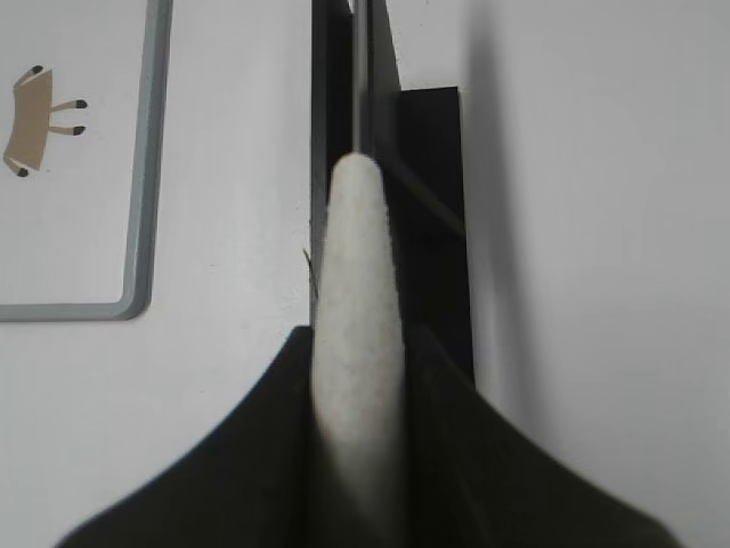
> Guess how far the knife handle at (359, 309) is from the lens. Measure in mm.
around 97 millimeters
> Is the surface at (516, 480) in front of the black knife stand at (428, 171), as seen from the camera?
yes
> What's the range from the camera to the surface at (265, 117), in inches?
around 12.1 inches
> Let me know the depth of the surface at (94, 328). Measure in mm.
around 298 millimeters
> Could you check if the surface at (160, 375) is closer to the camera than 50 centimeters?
yes
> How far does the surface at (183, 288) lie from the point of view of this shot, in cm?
around 29.6 centimeters
